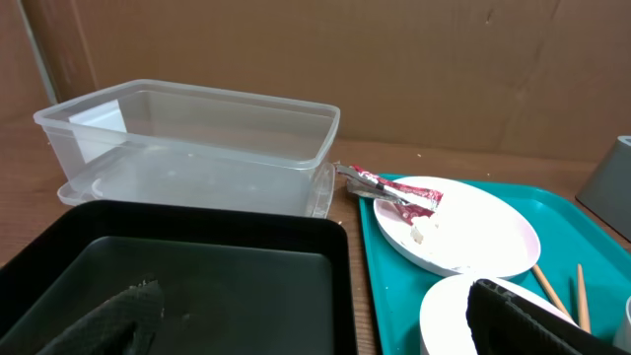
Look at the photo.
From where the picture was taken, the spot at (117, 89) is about 44.9 cm away.
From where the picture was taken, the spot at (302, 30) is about 52.6 cm away.
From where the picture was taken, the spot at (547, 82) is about 55.0 cm away.
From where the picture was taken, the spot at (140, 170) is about 36.2 cm away.
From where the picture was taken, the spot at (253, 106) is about 46.5 cm away.
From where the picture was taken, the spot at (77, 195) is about 38.2 cm away.
